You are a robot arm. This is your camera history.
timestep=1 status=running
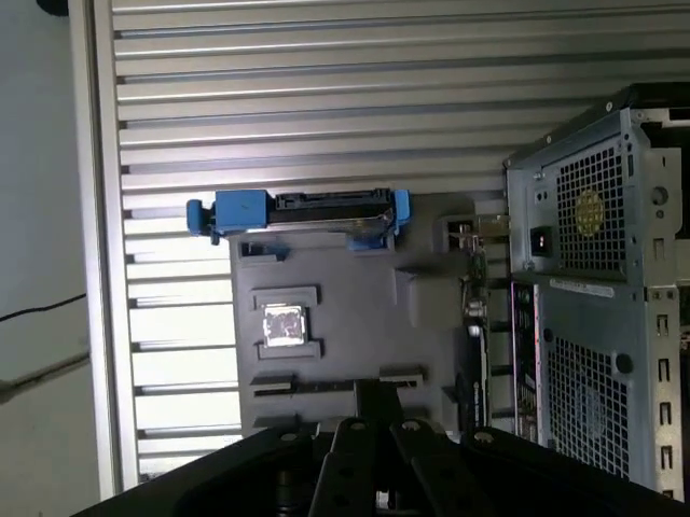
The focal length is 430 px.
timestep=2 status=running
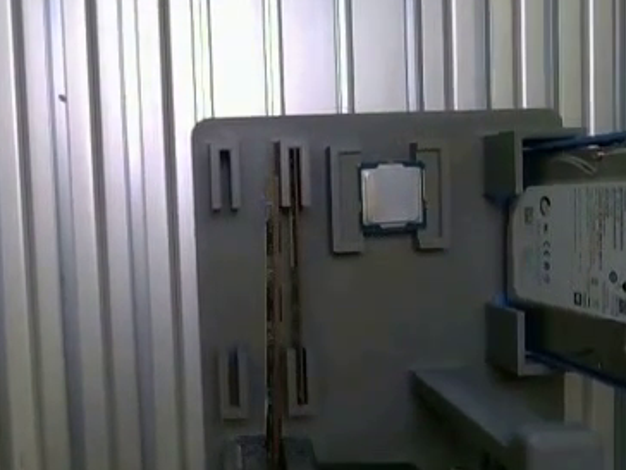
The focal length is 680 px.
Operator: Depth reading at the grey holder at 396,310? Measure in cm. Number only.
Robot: 38.4
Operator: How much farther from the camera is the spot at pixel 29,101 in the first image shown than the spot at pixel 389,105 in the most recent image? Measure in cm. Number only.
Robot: 77.9
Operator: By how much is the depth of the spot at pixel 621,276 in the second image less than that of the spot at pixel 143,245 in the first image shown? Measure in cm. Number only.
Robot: 8.1
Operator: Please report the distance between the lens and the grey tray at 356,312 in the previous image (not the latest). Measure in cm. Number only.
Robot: 37.0
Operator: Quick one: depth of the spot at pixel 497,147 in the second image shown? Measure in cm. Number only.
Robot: 37.0
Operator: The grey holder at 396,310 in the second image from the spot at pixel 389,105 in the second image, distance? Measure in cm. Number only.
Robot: 11.3
